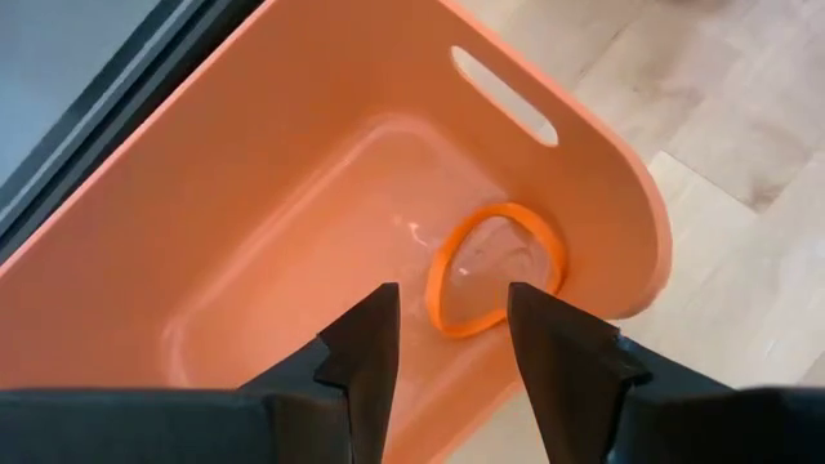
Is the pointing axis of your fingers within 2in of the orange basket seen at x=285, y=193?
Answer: no
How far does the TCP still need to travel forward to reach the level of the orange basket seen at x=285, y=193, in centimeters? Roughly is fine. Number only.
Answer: 10
